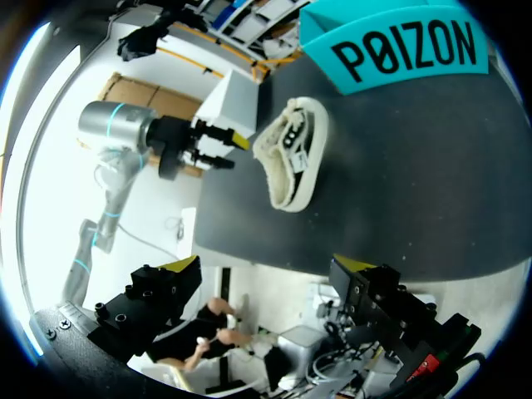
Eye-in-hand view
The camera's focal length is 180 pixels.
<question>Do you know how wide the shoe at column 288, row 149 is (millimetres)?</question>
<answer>141 millimetres</answer>
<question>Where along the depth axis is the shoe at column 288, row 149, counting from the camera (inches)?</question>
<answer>11.8 inches</answer>
